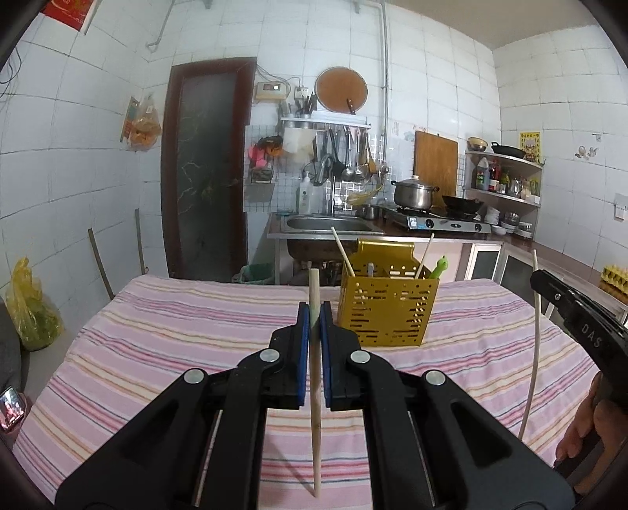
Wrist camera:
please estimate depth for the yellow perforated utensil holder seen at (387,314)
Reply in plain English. The yellow perforated utensil holder seen at (387,314) is at a depth of 36 cm.
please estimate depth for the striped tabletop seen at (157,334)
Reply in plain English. The striped tabletop seen at (157,334) is at a depth of 34 cm.
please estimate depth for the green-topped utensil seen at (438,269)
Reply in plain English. The green-topped utensil seen at (438,269) is at a depth of 34 cm.
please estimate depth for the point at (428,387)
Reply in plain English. The point at (428,387) is at a depth of 6 cm.
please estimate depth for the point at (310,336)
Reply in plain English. The point at (310,336) is at a depth of 11 cm.
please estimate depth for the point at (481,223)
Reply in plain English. The point at (481,223) is at a depth of 132 cm.
